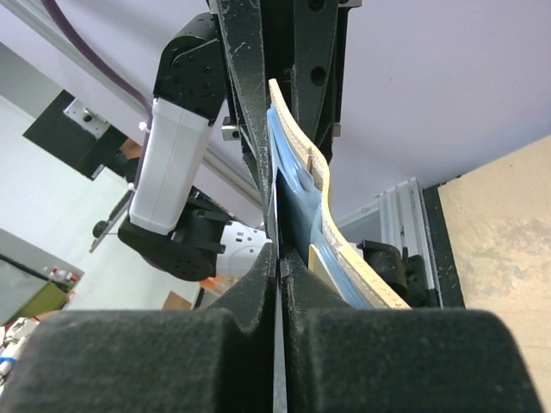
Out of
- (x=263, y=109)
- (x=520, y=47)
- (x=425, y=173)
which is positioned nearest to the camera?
(x=263, y=109)

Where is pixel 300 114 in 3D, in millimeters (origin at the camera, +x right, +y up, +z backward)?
(10, 49, -172)

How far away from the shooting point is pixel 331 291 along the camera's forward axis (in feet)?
0.296

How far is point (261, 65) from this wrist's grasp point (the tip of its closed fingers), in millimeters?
91

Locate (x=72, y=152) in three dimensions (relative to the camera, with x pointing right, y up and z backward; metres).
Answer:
(-0.650, 0.182, -1.043)

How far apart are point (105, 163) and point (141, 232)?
81.9cm

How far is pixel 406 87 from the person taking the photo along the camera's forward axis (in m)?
0.566

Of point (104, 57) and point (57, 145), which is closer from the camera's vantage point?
point (104, 57)

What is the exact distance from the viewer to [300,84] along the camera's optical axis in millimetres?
169

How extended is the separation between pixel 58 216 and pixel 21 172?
39.6 centimetres

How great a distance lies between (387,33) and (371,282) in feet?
1.748

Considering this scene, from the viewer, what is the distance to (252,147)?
19.3 cm

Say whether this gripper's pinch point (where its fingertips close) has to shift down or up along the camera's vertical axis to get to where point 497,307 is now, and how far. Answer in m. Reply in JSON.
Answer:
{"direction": "down", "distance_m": 0.115}

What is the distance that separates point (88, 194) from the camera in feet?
8.767

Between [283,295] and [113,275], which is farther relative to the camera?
[113,275]

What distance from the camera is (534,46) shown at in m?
0.484

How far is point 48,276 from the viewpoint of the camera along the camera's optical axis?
7.634 feet

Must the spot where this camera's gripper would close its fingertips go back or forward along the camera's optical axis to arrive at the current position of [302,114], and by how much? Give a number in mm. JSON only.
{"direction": "forward", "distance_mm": 22}

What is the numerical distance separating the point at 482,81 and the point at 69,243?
271.1 cm

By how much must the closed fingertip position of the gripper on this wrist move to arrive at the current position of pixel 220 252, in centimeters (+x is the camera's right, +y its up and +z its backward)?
(-7.6, -3.7, -28.5)

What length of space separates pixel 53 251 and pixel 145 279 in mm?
685

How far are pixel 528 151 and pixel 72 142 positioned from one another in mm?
1167

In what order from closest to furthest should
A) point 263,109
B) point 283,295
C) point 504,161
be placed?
1. point 283,295
2. point 263,109
3. point 504,161

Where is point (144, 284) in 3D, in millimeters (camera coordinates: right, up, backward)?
(-1102, -589, -2706)

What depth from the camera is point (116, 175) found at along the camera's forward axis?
114.50 inches

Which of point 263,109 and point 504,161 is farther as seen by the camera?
point 504,161

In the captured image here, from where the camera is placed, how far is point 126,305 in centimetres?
254.6
